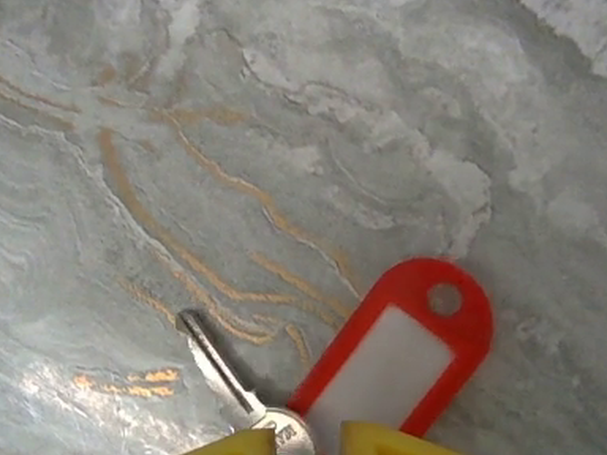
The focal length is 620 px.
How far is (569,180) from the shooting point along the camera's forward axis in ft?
0.339

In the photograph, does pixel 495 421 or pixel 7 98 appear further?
pixel 7 98

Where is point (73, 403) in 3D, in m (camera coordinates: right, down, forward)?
(-0.046, 0.036, 0.124)

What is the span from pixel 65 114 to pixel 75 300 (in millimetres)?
38

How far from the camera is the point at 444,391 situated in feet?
0.339

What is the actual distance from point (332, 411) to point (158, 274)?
1.67 inches

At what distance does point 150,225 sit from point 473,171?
0.061 meters

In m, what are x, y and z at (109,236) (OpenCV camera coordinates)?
(-0.038, 0.002, 0.123)

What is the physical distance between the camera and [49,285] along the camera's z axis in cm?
12.6

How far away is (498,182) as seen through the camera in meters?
0.106

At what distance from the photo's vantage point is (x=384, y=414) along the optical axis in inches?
4.15

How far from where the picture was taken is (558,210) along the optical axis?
104 mm

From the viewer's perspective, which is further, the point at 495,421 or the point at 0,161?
the point at 0,161

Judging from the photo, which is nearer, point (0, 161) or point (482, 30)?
point (482, 30)

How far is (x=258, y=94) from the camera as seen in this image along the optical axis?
116 millimetres

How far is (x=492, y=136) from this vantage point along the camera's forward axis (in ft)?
0.349

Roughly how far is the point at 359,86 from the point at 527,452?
7.0 cm
